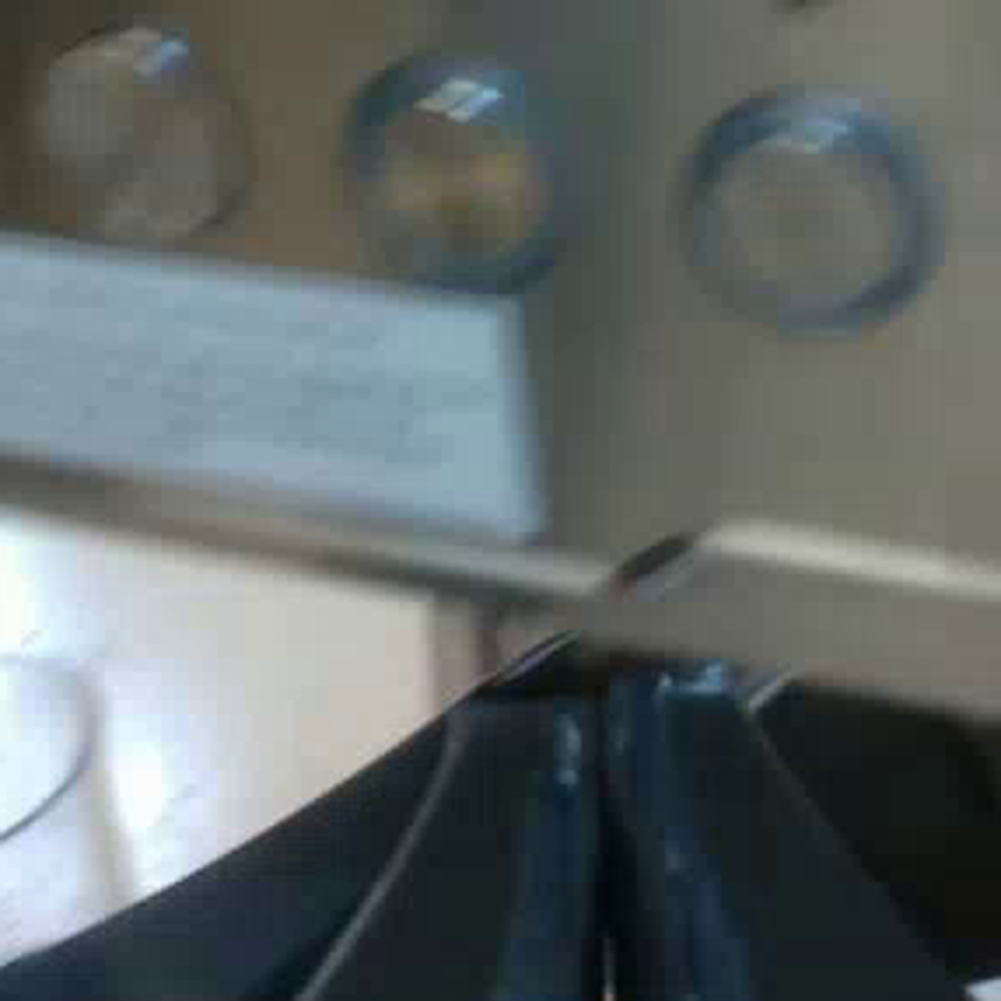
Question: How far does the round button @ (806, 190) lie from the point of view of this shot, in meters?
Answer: 0.164m

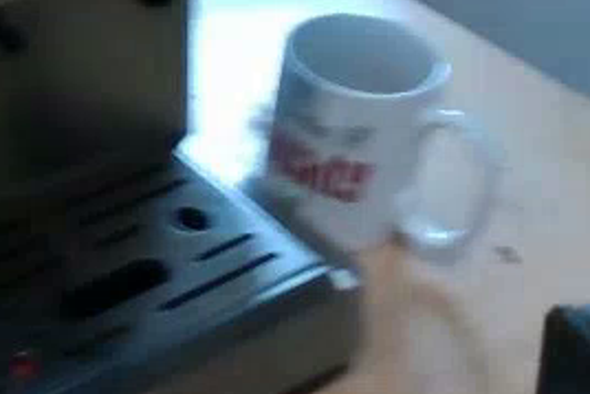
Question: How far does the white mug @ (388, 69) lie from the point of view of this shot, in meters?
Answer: 0.675m

